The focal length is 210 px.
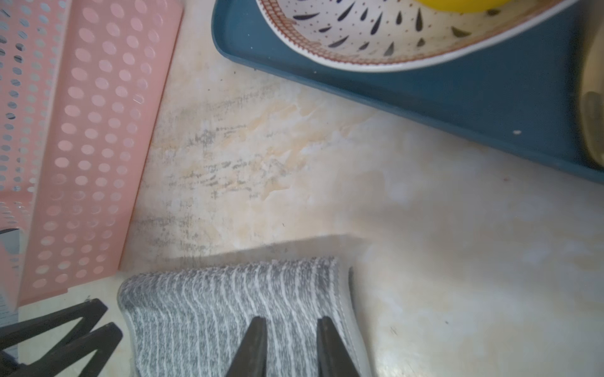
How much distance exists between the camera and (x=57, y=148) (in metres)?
0.174

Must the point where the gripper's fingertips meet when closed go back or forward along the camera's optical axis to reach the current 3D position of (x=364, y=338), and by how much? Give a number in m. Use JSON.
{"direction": "forward", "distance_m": 0.047}

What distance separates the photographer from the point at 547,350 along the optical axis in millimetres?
104

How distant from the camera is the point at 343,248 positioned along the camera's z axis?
0.149 metres

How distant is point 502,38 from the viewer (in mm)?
83

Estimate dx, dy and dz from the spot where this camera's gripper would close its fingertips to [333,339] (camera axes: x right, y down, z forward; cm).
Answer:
(1.2, -0.2, -1.8)

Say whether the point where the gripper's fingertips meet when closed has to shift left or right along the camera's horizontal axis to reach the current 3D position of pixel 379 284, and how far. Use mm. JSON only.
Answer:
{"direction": "right", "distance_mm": 52}

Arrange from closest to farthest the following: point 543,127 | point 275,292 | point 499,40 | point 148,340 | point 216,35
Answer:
point 499,40 → point 543,127 → point 275,292 → point 216,35 → point 148,340

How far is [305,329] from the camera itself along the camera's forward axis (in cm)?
15.2

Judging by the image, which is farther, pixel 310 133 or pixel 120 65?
pixel 120 65

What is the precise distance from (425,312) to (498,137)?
0.100 meters

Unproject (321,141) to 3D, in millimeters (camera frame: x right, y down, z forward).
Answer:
(17, -38, 156)

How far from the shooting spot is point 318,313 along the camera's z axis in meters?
0.145

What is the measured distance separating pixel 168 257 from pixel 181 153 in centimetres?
10.7

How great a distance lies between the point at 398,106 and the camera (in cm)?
13.2

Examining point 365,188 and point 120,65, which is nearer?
point 365,188

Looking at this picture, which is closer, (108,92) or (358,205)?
(358,205)

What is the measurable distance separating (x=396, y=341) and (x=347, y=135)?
12.9 cm

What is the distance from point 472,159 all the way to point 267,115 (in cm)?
14.3

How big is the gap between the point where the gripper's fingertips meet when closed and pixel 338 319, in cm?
5.4

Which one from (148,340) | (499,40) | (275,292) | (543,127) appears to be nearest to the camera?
(499,40)

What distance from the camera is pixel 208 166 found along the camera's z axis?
20.7 centimetres

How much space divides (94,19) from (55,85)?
0.057 meters

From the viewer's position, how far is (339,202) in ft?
0.493

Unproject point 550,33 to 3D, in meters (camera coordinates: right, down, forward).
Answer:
(0.123, -0.075, 0.104)

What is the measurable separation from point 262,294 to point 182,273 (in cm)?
9.1

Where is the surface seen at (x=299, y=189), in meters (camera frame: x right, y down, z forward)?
(0.000, -0.005, 0.164)
